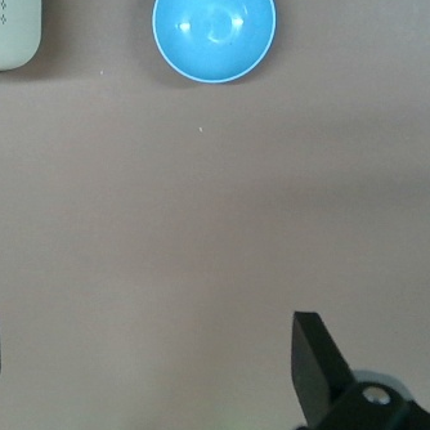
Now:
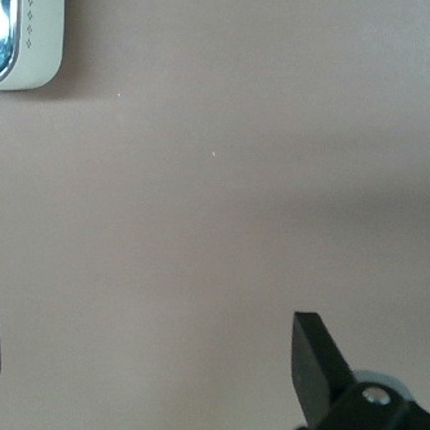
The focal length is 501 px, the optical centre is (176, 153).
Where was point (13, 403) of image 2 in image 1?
[8, 389]
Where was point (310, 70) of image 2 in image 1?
[296, 40]
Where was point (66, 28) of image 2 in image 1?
[44, 6]
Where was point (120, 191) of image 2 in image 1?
[107, 171]
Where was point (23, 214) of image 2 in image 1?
[9, 198]
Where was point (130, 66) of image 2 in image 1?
[112, 42]
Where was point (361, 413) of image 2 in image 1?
on the gripper
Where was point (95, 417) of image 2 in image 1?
[92, 400]
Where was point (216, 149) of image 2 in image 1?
[203, 125]
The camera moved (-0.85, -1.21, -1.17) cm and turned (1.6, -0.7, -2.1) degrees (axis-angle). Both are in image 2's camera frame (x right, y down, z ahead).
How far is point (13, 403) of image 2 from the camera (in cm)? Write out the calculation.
Same point in image 1: (8, 389)
Lens distortion: small
Corrected for the turn = (8, 389) rotated by (-1.6, 0.7, 2.1) degrees = (4, 399)
Disparity in x = 4 − 13 = -9 px, too small to triangulate
Estimated depth ≈ 69.2 cm
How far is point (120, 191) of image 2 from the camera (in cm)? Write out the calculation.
Same point in image 1: (107, 171)
Lens distortion: small
Corrected for the turn = (107, 171) rotated by (-1.6, 0.7, 2.1) degrees = (112, 183)
Disparity in x = 112 − 120 = -8 px, too small to triangulate
Estimated depth ≈ 64.4 cm
